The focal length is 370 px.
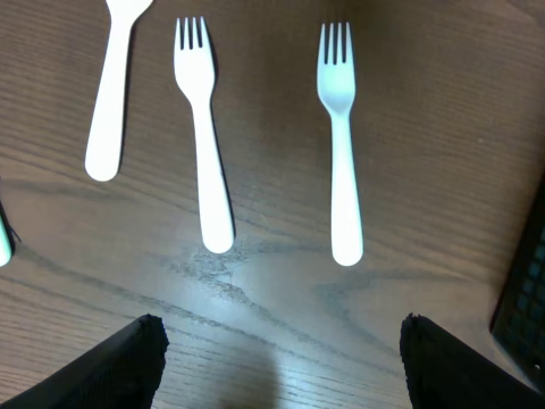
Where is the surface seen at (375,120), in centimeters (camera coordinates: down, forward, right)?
(-5.7, 25.2, 7.1)

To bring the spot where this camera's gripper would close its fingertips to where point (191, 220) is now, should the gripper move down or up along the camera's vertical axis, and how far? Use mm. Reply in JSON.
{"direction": "up", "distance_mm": 22}

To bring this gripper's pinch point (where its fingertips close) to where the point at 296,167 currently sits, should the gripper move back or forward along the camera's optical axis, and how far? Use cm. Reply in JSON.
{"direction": "forward", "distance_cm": 16.2}

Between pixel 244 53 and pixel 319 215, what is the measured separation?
0.121 m

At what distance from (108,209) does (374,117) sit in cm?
19.6

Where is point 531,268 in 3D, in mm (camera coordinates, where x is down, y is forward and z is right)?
(43, 243, 175)

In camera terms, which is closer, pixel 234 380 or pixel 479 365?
pixel 479 365

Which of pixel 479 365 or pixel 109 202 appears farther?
pixel 109 202

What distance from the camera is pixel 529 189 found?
25.8 centimetres

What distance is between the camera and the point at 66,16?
24.5cm

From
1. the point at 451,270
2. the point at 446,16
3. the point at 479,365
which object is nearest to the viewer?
the point at 479,365

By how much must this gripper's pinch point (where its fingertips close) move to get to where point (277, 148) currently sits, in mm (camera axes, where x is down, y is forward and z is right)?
(-73, 160, 3)

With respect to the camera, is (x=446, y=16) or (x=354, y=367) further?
(x=354, y=367)

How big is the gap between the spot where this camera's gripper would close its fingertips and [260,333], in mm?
189

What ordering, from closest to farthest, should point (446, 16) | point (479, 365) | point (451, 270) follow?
1. point (479, 365)
2. point (446, 16)
3. point (451, 270)

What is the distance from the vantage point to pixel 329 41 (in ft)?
0.802

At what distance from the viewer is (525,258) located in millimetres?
252

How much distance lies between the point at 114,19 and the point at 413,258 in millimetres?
261

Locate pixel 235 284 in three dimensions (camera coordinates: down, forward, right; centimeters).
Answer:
(5.8, 26.9, -2.7)

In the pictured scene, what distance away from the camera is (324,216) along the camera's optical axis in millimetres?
262

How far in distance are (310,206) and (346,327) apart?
95 millimetres

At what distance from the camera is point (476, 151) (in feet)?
0.835

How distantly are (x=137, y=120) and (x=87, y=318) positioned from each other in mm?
149

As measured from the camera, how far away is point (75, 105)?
0.252 metres

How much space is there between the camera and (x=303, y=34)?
0.804ft

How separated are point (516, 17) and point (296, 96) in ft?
0.513

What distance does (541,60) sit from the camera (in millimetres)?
246
